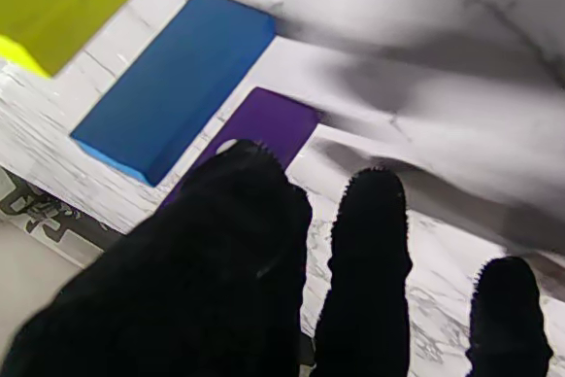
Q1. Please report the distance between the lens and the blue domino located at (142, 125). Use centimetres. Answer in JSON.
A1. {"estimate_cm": 10.7}

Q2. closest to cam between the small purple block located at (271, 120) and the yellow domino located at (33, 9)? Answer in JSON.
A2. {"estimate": "yellow domino"}

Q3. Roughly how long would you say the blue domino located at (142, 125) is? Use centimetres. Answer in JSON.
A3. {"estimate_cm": 4.3}

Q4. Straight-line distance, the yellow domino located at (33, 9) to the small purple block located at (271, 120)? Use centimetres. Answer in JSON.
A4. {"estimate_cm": 6.2}

